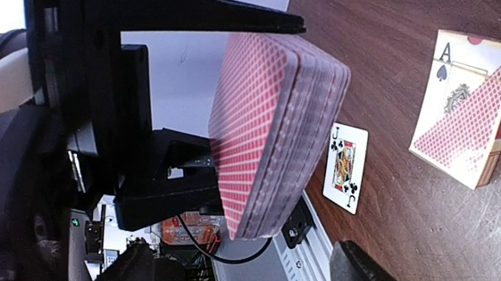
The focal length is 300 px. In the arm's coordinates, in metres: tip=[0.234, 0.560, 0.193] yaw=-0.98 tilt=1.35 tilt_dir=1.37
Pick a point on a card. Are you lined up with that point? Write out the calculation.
Card: at (349, 141)
Going straight down, the gripper lands at: (494, 204)
Error right in the picture ≈ -0.153 m
Error up in the picture ≈ 0.080 m
Picture right, in the arm's axes = (cos(yaw), sin(yaw)) = (cos(-0.98), sin(-0.98)) = (0.557, -0.830)
Picture up, in the arm's axes = (-sin(yaw), cos(yaw)) = (0.830, 0.557)
Move = error right × picture right + error up × picture up = -0.153 × (0.557, -0.830) + 0.080 × (0.830, 0.557) = (-0.019, 0.172) m
Goal = tip + move = (0.234, 0.560) + (-0.019, 0.172) = (0.215, 0.732) m
Length of the move = √((-0.019)² + 0.172²) = 0.173 m
Lined up (within 0.02 m)? 0.173 ≥ 0.02, so no
